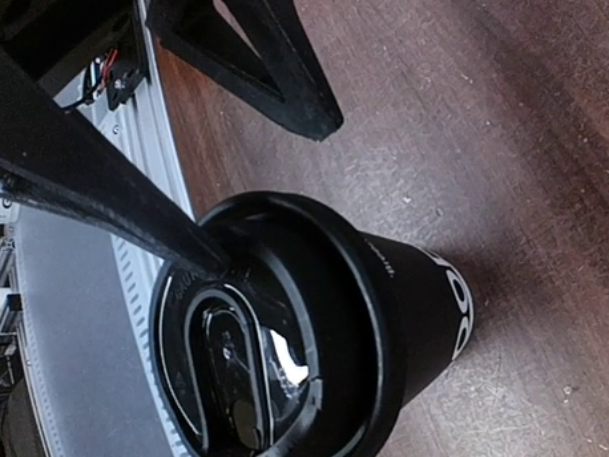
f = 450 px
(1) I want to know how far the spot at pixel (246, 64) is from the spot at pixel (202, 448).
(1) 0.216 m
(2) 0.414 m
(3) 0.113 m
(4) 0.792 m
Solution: (3)
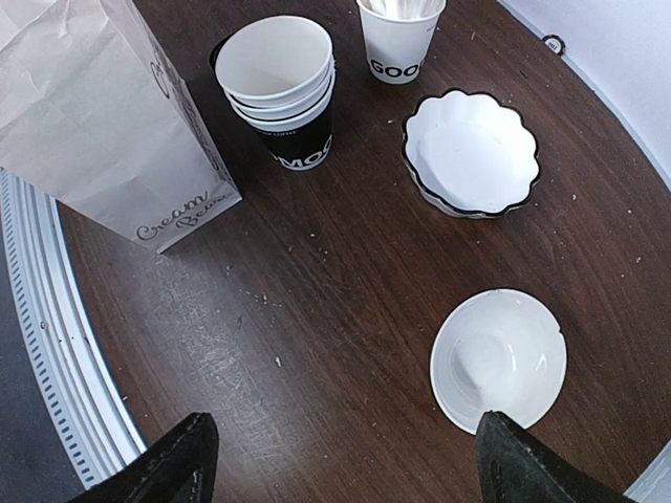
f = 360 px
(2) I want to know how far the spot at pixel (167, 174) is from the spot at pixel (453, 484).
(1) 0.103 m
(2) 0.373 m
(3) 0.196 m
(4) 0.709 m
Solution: (2)
